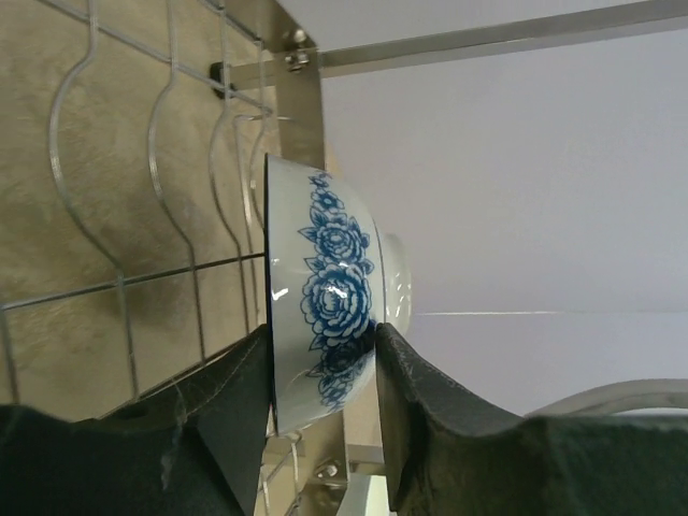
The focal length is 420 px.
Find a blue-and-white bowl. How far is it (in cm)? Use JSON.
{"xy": [338, 278], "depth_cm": 13.5}
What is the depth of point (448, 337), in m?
0.96
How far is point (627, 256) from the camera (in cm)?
69.7
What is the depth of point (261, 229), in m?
0.34
